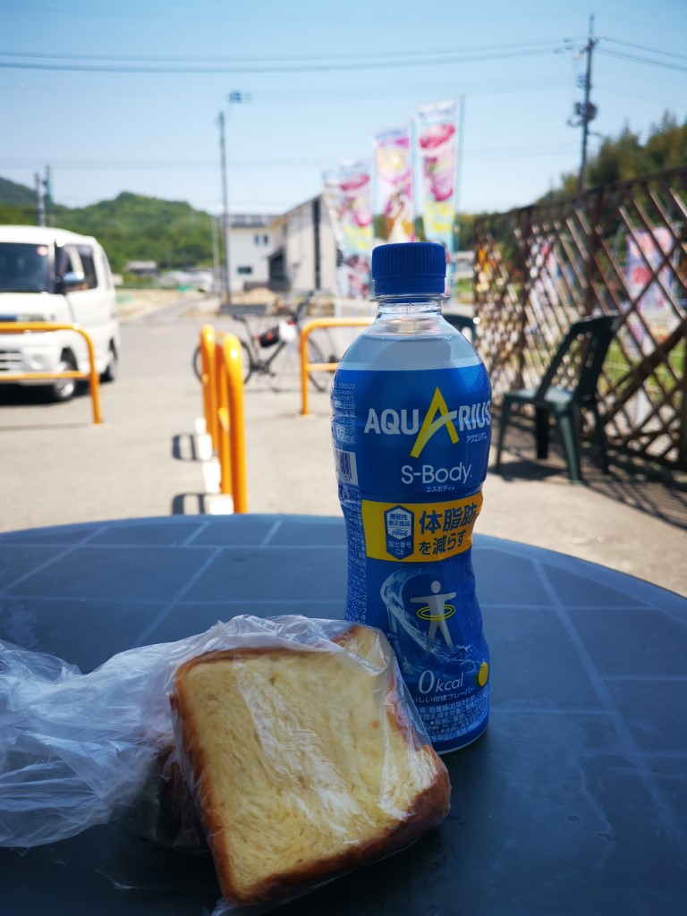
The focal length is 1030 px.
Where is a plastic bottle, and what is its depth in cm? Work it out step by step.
Location: (416, 487)
Edge pixels: (397, 245), (442, 751)
Apparent size = √((442 - 397)² + (751 - 245)²) = 508 px
Actual size ≈ 21.2 cm
Depth = focal length × actual size / apparent size = 1030 × 21.2 / 508 = 43.0 cm
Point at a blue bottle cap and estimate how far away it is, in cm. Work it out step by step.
Location: (409, 268)
Edge pixels: (371, 272), (445, 265)
Apparent size = √((445 - 371)² + (272 - 265)²) = 74 px
Actual size ≈ 3.1 cm
Depth = focal length × actual size / apparent size = 1030 × 3.1 / 74 = 43.1 cm
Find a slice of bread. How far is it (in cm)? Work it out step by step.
Location: (303, 762)
Edge pixels: (182, 665), (411, 842)
Apparent size = √((411 - 182)² + (842 - 665)²) = 289 px
Actual size ≈ 10.6 cm
Depth = focal length × actual size / apparent size = 1030 × 10.6 / 289 = 37.8 cm
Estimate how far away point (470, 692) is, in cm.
43.6
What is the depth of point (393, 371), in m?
0.419
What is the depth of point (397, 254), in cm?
42.5
